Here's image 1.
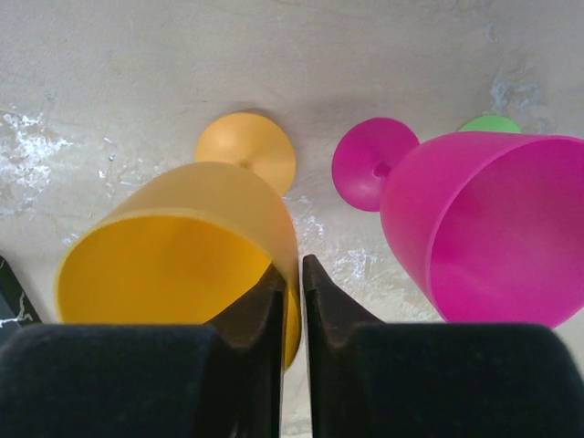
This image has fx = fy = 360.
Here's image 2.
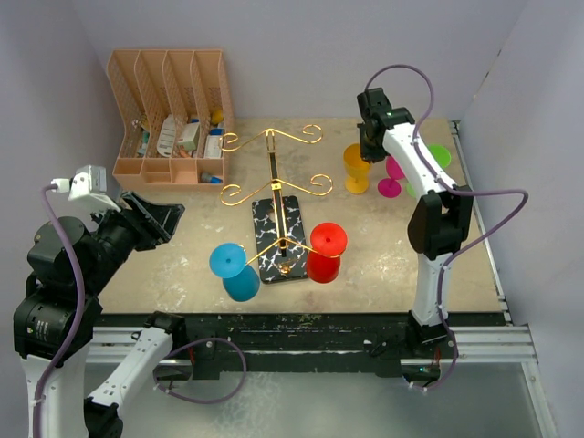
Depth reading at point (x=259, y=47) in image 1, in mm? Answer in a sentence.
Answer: It's 246 mm away.
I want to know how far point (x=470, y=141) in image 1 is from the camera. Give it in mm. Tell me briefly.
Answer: Roughly 143 mm from the viewpoint.
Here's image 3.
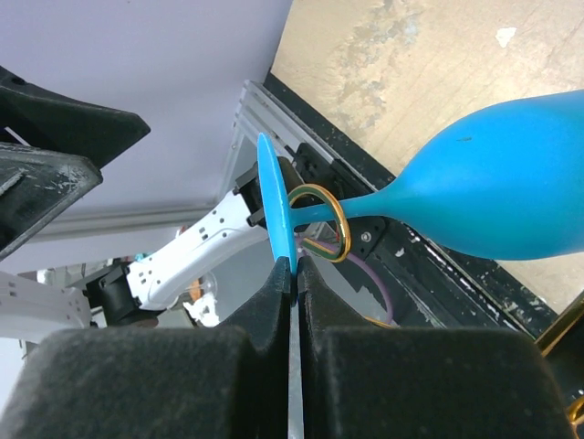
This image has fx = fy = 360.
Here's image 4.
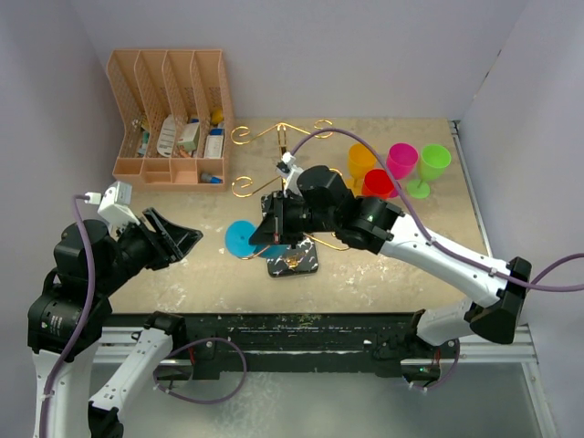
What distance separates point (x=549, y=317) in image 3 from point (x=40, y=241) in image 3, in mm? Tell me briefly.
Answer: approx 738 mm
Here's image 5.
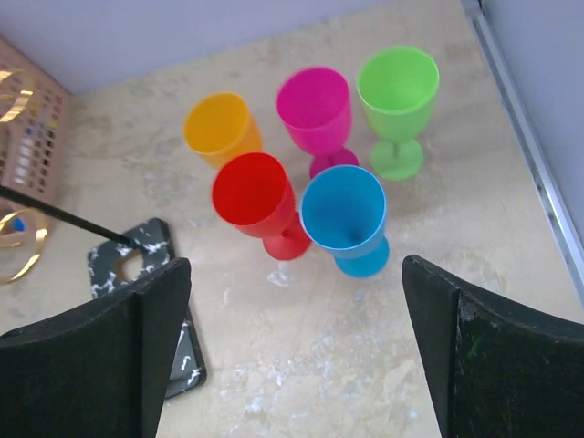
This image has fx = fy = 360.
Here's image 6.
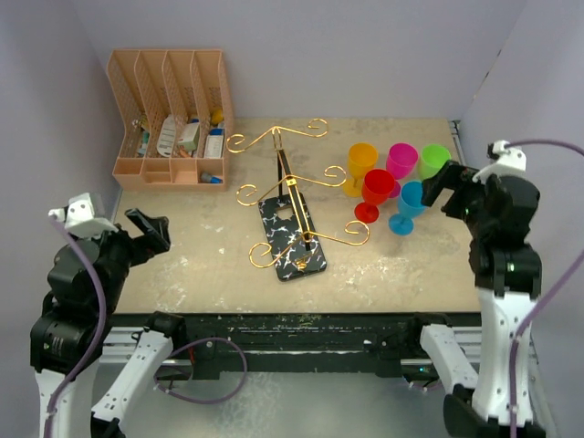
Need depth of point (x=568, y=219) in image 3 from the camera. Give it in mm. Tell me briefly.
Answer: 142 mm, roughly.
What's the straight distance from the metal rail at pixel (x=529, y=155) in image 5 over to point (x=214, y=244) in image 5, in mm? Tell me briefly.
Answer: roughly 461 mm
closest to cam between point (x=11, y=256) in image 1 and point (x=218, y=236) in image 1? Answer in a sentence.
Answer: The nearer one is point (x=218, y=236) in image 1.
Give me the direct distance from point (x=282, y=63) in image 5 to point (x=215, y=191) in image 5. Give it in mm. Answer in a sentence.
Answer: The distance is about 360 mm.
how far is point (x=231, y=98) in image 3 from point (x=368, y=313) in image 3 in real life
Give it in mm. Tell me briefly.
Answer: About 452 mm.
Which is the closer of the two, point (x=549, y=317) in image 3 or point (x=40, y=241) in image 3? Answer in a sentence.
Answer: Point (x=549, y=317) in image 3 is closer.
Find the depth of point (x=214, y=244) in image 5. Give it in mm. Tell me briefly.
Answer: Depth: 545 mm.
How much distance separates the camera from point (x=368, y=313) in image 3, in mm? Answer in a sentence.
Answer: The camera is 503 mm from point (x=368, y=313) in image 3.
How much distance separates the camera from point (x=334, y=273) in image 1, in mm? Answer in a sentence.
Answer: I'd say 314 mm.
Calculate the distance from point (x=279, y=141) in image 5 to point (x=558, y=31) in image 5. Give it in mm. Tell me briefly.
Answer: Estimated: 389 mm.
